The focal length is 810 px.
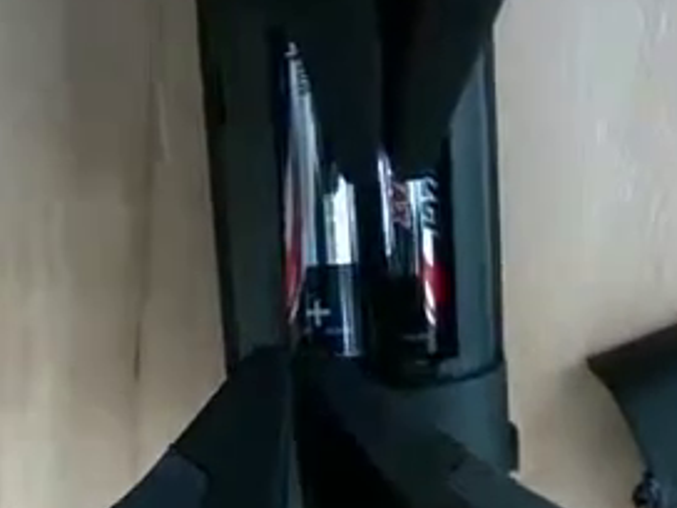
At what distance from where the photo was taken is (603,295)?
134 millimetres

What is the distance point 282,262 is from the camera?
10.4cm

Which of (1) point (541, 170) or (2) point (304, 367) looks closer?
(2) point (304, 367)

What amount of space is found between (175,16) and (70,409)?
6.1cm

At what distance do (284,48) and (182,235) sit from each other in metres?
0.034

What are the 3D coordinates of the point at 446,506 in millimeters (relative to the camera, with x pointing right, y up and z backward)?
(8, -20, -66)

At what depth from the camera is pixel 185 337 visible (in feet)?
0.397

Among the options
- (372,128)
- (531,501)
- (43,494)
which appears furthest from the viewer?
(43,494)

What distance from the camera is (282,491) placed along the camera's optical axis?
0.222 feet

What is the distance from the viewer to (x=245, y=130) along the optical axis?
10.3 centimetres

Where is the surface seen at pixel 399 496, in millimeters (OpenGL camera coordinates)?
(5, -20, -67)

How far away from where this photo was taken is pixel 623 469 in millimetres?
139

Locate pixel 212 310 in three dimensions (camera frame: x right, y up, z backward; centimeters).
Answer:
(-1.9, -0.9, -12.2)

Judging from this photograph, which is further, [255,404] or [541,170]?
[541,170]

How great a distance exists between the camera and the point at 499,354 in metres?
0.114

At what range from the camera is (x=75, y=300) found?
0.117 meters

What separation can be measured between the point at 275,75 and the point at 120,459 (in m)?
0.063

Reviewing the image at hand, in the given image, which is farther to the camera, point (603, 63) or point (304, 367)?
point (603, 63)

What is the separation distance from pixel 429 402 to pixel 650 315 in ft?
0.163

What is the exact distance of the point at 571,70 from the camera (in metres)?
0.128

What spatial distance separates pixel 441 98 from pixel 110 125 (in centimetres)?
5.1

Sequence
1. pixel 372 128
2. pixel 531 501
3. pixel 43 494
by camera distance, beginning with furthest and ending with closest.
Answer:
pixel 43 494 → pixel 372 128 → pixel 531 501
